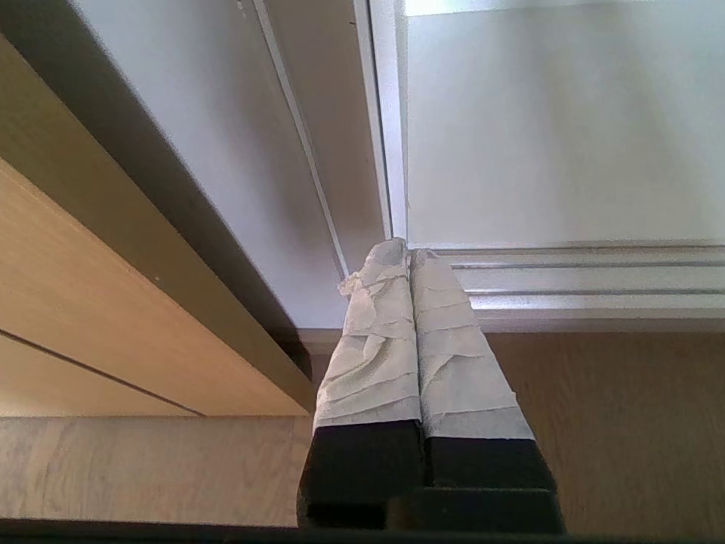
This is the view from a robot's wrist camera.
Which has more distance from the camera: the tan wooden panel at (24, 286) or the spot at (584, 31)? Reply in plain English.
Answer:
Of the spot at (584, 31) and the tan wooden panel at (24, 286), the more remote from the camera is the spot at (584, 31).
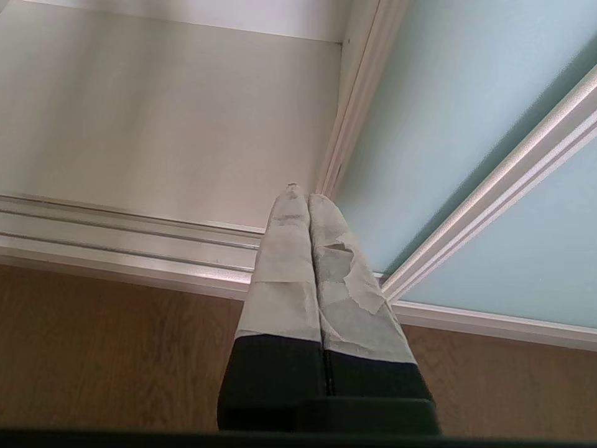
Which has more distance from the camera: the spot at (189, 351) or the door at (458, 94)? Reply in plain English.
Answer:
Of the door at (458, 94) and the spot at (189, 351), the more remote from the camera is the spot at (189, 351).
